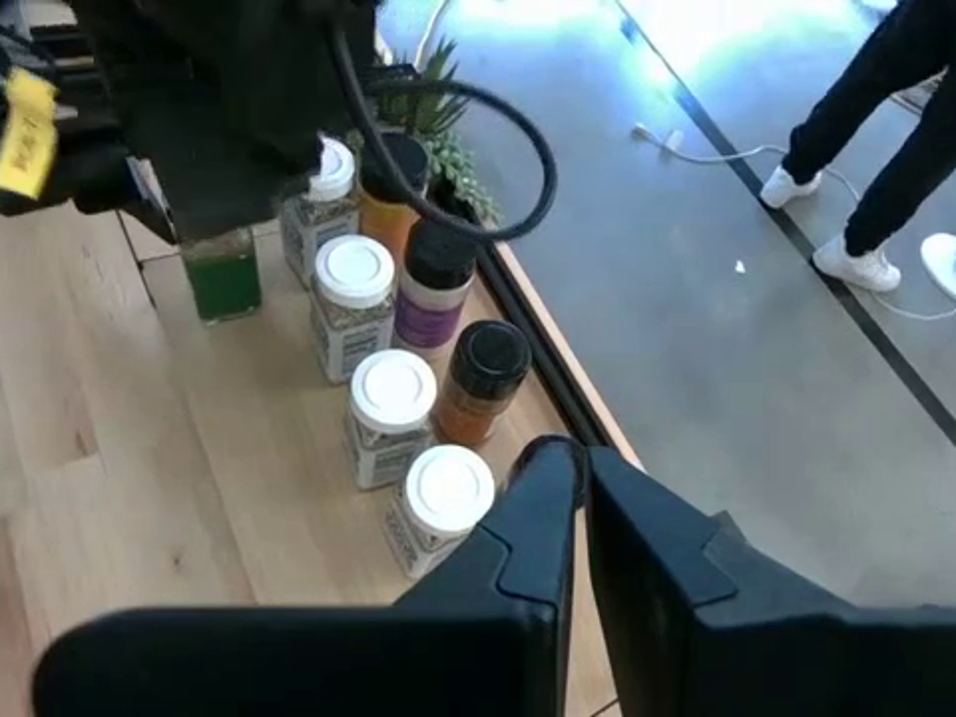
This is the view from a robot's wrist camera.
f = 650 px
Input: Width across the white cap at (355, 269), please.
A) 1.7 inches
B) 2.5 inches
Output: A
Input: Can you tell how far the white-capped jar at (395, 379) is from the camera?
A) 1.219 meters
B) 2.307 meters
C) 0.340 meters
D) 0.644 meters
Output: C
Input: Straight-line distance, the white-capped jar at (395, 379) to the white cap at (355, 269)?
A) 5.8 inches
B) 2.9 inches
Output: B
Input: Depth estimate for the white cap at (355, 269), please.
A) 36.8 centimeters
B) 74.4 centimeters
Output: A
